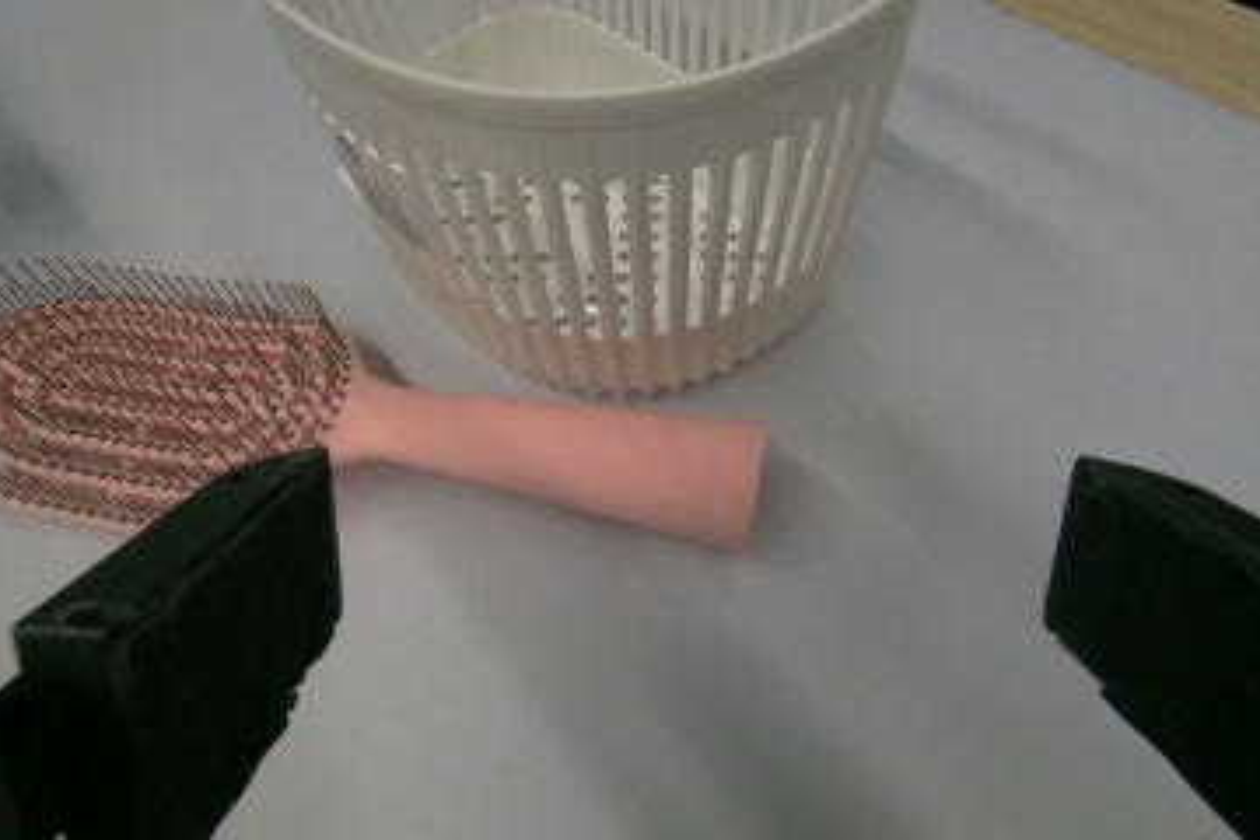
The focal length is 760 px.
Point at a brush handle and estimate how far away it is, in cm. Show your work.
Position in the image: (656, 470)
Opposite edges: (330, 439), (758, 486)
Apparent size = √((758 - 330)² + (486 - 439)²) = 431 px
Real size ≈ 10.4 cm
Depth = focal length × real size / apparent size = 760 × 10.4 / 431 = 18.3 cm
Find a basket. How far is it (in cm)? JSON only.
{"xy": [603, 148], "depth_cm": 13.1}
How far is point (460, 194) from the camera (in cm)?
16.1
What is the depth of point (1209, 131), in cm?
24.7
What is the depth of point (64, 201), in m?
0.28
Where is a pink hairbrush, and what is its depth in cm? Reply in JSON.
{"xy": [92, 383], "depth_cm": 21.3}
